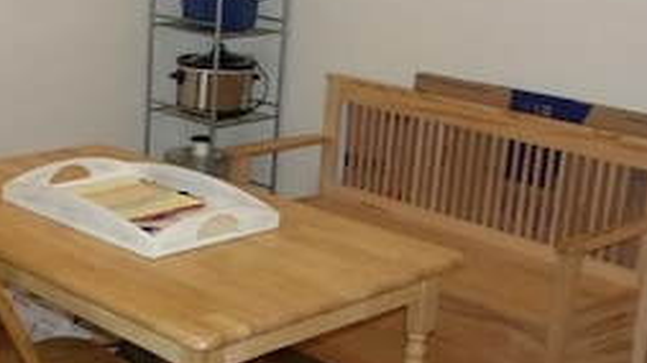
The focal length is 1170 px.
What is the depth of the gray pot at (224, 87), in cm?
379.5
